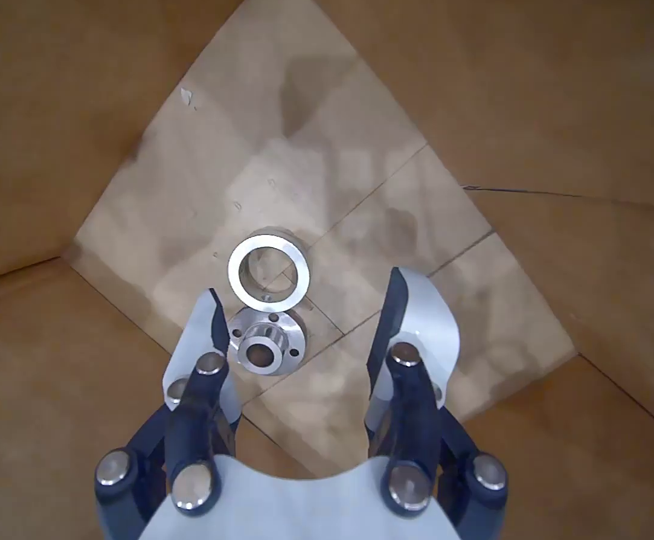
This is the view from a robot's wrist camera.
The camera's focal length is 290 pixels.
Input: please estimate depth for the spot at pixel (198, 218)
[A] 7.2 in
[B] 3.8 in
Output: A
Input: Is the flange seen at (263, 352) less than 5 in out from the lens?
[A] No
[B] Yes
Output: A
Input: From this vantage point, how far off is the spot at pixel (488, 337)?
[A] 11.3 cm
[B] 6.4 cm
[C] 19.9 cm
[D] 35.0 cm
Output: C
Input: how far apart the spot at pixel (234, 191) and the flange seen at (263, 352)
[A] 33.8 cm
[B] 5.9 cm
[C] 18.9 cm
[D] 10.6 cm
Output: D
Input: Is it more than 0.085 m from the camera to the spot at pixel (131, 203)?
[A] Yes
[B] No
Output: A
